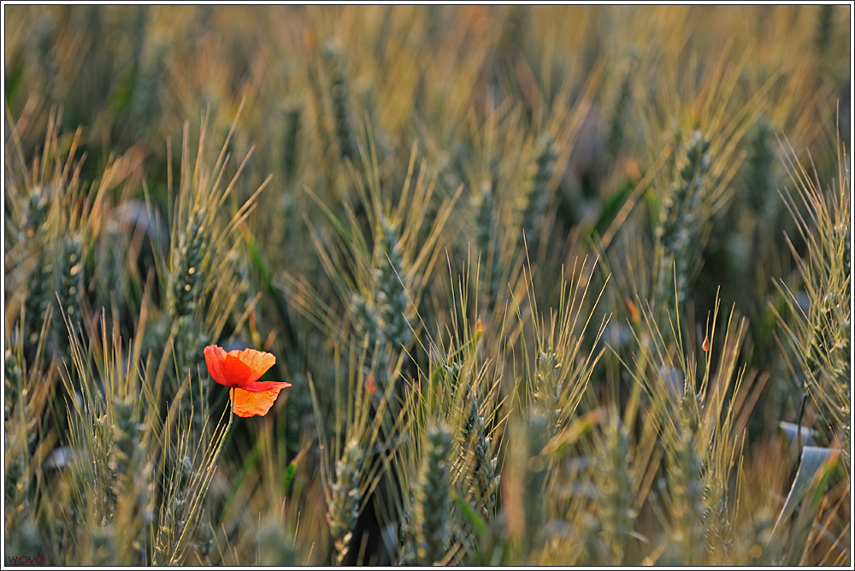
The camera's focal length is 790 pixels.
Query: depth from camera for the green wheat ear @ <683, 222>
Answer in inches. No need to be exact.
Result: About 17 inches from the camera.
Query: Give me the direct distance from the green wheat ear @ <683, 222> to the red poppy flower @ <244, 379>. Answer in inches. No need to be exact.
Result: My estimate is 10 inches.
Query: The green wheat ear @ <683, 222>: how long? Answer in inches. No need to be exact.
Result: Looks like 4 inches.
